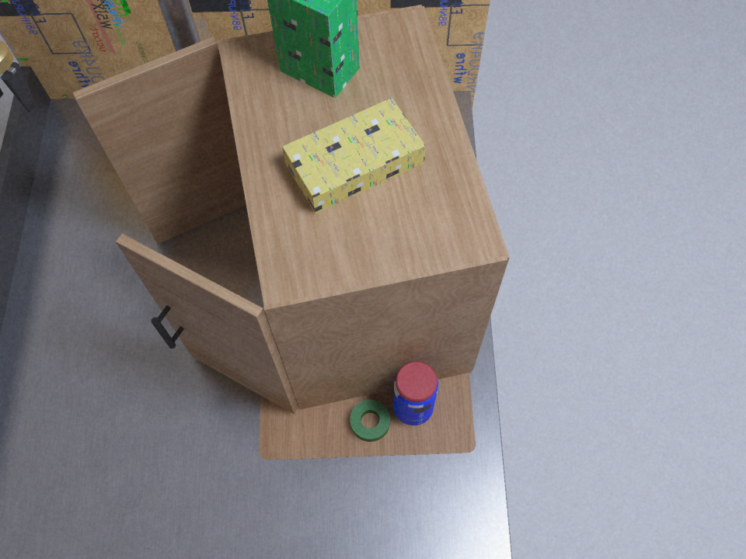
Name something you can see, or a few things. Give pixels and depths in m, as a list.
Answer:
- box (353,154): 0.970 m

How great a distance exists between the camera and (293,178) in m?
1.004

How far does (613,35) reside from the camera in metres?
2.848

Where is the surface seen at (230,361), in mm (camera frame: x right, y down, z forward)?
(-229, 131, 1214)

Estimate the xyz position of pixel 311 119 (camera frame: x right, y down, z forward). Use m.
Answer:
(-0.084, -0.221, 1.046)

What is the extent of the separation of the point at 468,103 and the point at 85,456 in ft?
3.319

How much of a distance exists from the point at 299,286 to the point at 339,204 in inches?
4.97

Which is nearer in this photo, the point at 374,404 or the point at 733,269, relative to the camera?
the point at 374,404

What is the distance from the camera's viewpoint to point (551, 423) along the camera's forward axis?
86.96 inches

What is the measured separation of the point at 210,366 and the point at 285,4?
2.144ft

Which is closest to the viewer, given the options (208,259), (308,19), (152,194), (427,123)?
(308,19)

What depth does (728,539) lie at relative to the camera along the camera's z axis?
2064 mm

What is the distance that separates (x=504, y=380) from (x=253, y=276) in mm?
1089

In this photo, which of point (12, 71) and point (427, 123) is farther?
point (12, 71)

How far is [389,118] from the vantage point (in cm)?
99.4

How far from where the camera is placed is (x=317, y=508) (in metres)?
1.240

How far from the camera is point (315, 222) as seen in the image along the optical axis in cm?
97.4

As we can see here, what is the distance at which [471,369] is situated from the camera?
1.325m
